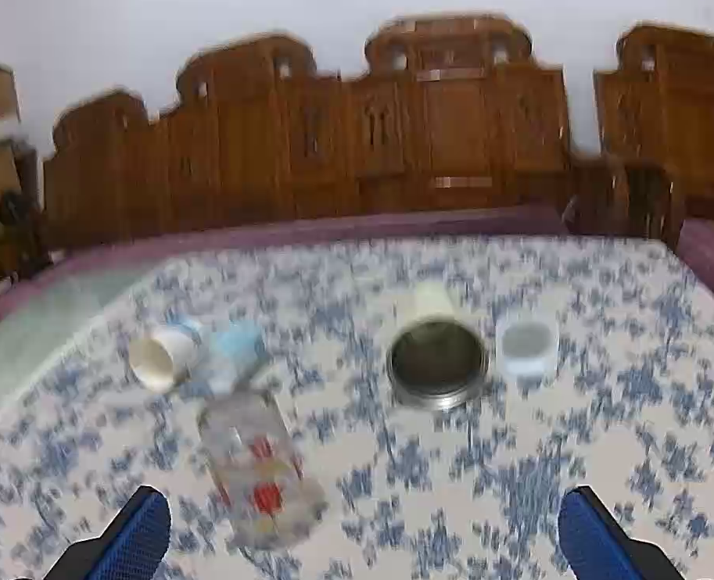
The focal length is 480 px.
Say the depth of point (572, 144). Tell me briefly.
From the viewpoint of this photo, point (572, 144) is 1.30m away.

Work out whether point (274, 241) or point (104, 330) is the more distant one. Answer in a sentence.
Ranking point (274, 241) and point (104, 330) by depth, the farther comes out as point (274, 241).

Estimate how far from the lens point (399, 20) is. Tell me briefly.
Point (399, 20) appears at a camera distance of 1.39m.

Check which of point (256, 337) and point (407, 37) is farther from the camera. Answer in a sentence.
Of point (256, 337) and point (407, 37), the one sitting further away is point (407, 37).

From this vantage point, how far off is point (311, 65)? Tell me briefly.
By my estimate, point (311, 65) is 1.51m from the camera.

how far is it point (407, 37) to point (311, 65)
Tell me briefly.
Measured in 3D, the distance from point (407, 37) to point (311, 65) is 0.33m.

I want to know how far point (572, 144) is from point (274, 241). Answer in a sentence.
The vector from point (572, 144) to point (274, 241) has a length of 0.93m.

